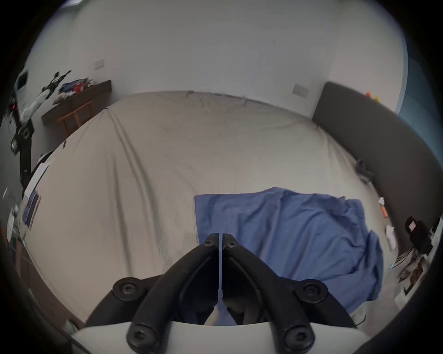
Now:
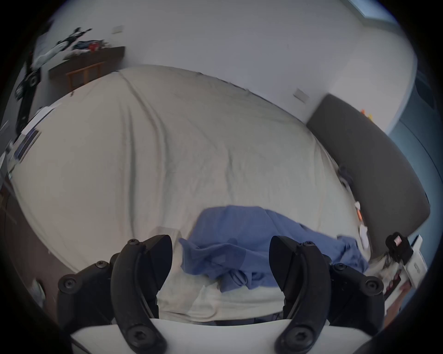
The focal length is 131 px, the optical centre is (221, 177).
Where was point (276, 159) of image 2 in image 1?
[288, 186]
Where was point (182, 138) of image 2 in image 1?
[172, 194]
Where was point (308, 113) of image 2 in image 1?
[312, 106]
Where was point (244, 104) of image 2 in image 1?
[242, 118]
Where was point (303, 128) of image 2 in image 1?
[310, 127]
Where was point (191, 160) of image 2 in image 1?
[184, 224]
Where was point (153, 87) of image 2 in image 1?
[139, 123]
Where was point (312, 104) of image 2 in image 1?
[314, 97]
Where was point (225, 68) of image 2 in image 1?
[214, 79]
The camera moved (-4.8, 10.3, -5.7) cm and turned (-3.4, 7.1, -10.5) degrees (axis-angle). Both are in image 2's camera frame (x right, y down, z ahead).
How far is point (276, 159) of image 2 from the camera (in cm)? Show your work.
Same point in image 1: (288, 186)
Lens distortion: too large to triangulate
Depth by eye: about 43.9 cm
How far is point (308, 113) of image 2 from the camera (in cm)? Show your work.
Same point in image 1: (312, 106)
Lens distortion: too large to triangulate
Depth by eye: about 120.0 cm
